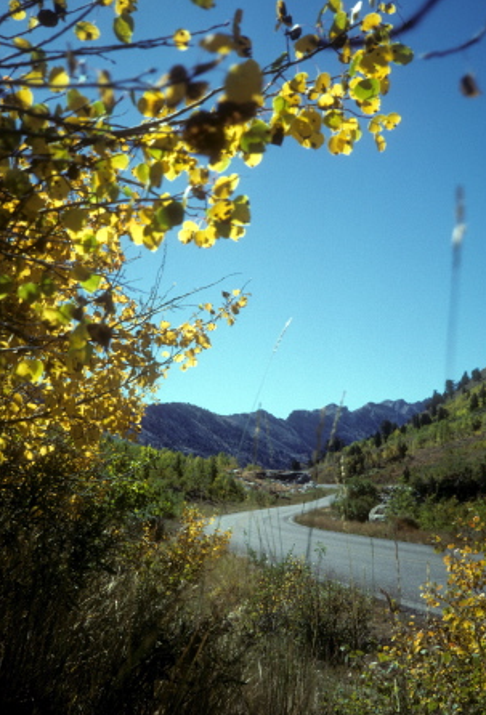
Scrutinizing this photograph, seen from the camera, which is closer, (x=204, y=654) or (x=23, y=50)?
(x=23, y=50)

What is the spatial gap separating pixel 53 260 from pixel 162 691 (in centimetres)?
172

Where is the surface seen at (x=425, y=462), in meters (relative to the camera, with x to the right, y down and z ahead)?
(10.12, 5.75, 29.50)

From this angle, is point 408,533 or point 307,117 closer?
point 307,117

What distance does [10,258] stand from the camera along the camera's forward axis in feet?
5.23

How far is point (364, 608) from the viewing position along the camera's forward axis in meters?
6.46

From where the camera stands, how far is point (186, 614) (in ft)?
10.2

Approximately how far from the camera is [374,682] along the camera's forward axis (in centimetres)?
338

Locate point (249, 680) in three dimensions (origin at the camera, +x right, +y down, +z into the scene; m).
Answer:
(0.03, 1.53, 2.60)

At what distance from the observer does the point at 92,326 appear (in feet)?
4.44

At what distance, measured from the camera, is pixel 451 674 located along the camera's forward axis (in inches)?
122

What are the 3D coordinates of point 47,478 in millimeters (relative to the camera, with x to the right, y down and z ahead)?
(-1168, 714, 3167)

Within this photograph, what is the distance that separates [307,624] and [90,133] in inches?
217

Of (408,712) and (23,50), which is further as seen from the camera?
(408,712)

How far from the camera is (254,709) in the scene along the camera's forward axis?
229 cm

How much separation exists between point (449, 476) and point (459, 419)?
20.5m

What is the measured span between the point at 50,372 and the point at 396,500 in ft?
63.5

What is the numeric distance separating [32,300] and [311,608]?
15.7ft

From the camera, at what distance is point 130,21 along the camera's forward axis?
1.11 metres

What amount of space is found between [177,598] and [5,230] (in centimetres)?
196

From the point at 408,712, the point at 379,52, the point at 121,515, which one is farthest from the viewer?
the point at 121,515

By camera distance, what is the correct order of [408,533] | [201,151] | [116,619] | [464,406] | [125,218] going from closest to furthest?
[201,151] → [125,218] → [116,619] → [408,533] → [464,406]

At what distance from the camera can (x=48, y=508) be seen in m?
3.12
